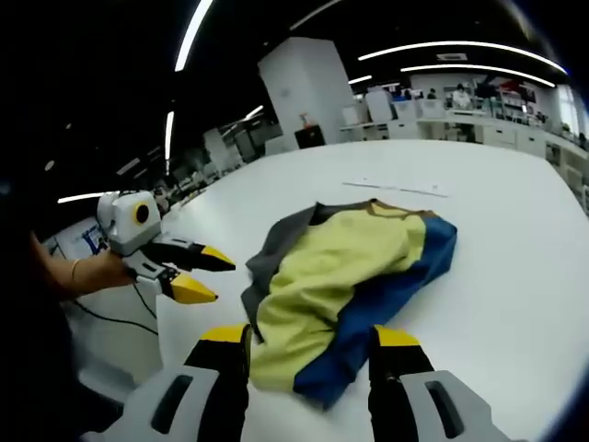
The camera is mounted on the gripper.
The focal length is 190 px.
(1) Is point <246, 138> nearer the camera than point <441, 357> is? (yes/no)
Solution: No.
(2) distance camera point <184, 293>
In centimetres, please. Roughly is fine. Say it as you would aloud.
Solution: Sixteen centimetres.
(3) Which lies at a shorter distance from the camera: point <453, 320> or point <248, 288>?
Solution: Point <453, 320>.
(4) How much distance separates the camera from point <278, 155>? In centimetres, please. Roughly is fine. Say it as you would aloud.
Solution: One hundred sixty-six centimetres.
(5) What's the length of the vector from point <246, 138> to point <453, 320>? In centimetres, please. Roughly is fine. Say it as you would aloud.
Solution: Five hundred eighty-four centimetres.
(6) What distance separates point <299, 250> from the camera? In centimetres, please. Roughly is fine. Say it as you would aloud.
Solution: Twenty-seven centimetres.
